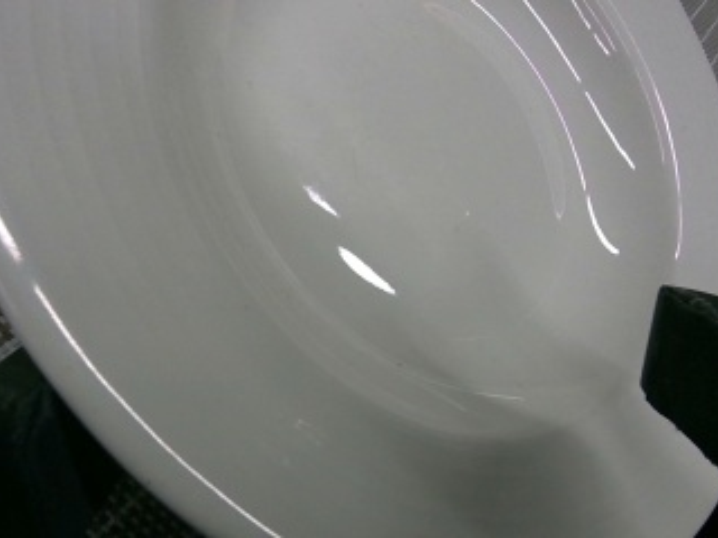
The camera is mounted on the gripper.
- far object pixel column 467, row 503 vs the plate located at column 335, row 225: The plate located at column 335, row 225.
- pixel column 364, row 184 distance to camera: 12cm.
- more remote of pixel column 68, row 171 and pixel column 337, row 350: Pixel column 337, row 350.
- sensor-to-pixel column 546, row 485 distance: 9cm.
- depth at pixel column 324, row 388: 8cm.
- pixel column 90, row 317 camera depth: 6cm.
- the plate located at column 335, row 225 → pixel column 90, row 317 length: 6cm.
